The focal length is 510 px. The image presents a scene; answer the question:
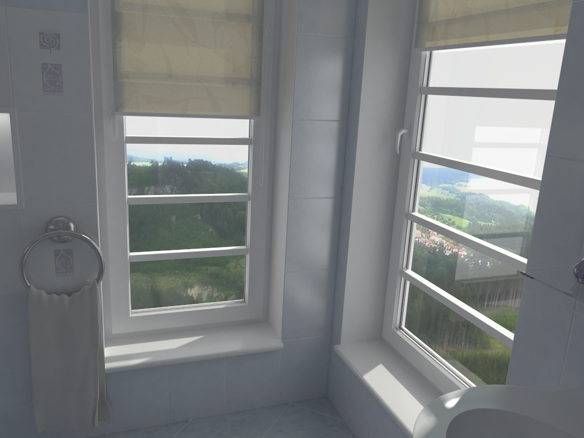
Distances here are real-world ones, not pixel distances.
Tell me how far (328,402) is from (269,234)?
86 cm

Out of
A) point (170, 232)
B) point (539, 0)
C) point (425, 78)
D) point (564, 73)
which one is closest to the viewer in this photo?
point (564, 73)

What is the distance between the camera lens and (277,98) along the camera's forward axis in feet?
7.32

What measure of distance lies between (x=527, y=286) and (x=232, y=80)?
141 cm

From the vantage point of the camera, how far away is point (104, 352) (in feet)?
6.72

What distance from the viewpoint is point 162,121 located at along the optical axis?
209 centimetres

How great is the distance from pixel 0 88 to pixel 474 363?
1870mm

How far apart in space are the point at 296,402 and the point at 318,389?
124 mm

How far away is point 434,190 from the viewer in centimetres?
195

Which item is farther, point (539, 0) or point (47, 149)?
point (47, 149)

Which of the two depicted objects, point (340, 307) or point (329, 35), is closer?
point (329, 35)

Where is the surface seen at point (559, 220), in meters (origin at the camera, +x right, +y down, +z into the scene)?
(0.62, 0.00, 1.16)

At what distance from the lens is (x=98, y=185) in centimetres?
208

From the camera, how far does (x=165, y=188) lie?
217 cm

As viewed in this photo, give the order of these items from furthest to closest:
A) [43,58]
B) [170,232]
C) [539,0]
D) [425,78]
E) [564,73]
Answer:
1. [170,232]
2. [425,78]
3. [43,58]
4. [539,0]
5. [564,73]

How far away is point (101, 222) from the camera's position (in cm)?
212

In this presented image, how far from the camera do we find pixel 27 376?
6.44 ft

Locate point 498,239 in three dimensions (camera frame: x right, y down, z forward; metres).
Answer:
(0.67, 0.07, 1.64)

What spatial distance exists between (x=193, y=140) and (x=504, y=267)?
132 cm

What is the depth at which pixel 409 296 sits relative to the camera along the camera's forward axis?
2.14 metres

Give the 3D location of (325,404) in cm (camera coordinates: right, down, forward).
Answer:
(16, 89, 242)

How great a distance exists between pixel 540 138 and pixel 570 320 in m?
0.57

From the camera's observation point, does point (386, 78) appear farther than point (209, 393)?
No
